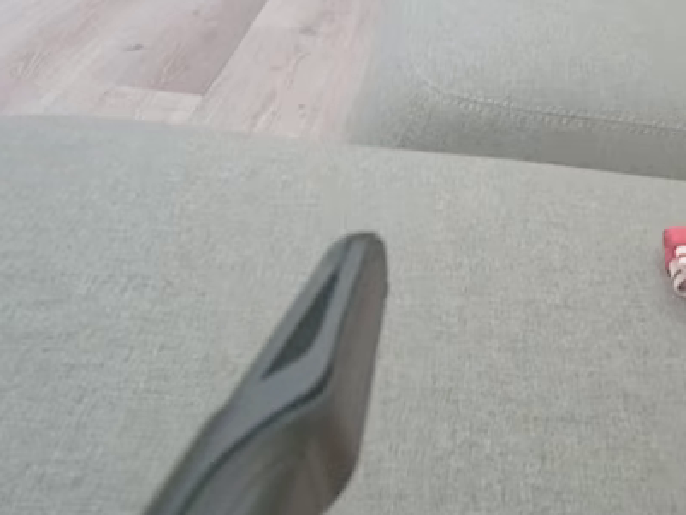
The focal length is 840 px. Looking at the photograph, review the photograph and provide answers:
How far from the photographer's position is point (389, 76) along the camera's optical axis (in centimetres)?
67.6

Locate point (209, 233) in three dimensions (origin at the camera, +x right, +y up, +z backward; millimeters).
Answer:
(-54, 11, -375)

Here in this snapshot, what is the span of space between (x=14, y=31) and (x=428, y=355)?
1333 millimetres

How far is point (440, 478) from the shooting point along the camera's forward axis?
262 millimetres

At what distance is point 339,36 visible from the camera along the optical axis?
1.562 metres

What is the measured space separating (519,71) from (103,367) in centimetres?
42.0

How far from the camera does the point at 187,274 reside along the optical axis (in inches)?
13.70

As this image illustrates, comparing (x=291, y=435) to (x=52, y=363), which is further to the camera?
(x=52, y=363)

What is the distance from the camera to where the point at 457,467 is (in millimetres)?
265

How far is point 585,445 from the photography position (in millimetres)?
270

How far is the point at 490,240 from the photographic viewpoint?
1.228ft

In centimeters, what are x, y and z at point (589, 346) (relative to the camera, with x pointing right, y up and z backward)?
(9.3, -3.4, -30.9)

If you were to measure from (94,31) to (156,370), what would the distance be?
4.258 ft

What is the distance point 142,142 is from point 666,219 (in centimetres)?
27.1

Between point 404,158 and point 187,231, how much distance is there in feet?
0.424

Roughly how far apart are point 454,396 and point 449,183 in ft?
0.530

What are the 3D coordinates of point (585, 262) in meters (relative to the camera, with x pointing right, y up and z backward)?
(0.107, -0.003, -0.360)

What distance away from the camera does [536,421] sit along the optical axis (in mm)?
279

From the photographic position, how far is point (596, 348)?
0.310 m
